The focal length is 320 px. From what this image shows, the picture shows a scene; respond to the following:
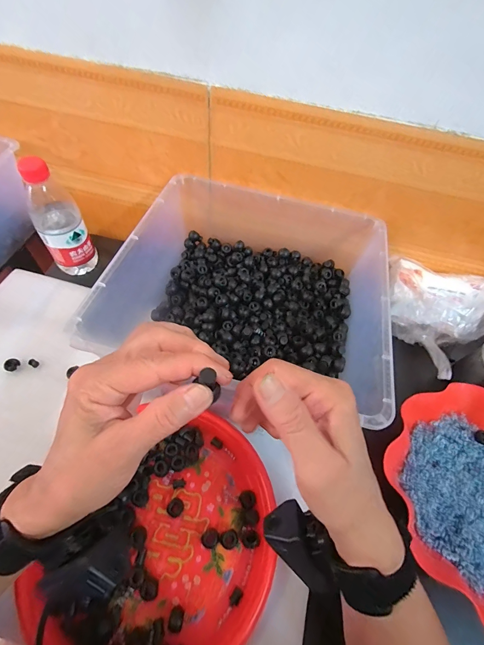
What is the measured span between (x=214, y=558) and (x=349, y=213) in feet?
1.45

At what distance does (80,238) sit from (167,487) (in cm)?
35.8

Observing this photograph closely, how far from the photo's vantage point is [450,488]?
36.4 centimetres

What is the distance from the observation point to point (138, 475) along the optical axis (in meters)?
0.35

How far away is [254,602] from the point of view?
0.29 metres

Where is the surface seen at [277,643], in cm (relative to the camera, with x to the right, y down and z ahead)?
(3.3, 29.6, 29.3)

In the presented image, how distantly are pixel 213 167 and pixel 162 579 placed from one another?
483 mm

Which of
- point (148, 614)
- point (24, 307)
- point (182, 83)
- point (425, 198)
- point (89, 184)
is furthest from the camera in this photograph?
point (89, 184)

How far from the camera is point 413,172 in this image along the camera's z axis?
1.244 feet

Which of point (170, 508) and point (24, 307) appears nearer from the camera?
point (170, 508)

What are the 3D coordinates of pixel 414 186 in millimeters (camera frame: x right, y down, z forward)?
(212, -168, 392)

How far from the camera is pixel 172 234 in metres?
0.47

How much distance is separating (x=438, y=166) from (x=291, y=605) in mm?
492

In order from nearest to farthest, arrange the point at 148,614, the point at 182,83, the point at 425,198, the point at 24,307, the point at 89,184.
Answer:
the point at 148,614
the point at 182,83
the point at 425,198
the point at 24,307
the point at 89,184

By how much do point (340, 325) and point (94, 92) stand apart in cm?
43.3

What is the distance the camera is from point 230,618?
0.29m

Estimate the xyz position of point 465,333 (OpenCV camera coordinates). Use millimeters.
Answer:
(305, 15, 436)

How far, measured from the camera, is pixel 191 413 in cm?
17.5

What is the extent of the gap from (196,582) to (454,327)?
43.4cm

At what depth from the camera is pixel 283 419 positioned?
0.16 meters

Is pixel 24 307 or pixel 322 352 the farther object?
pixel 24 307

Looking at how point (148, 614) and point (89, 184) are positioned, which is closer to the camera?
point (148, 614)

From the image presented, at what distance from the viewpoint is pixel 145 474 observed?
350 mm
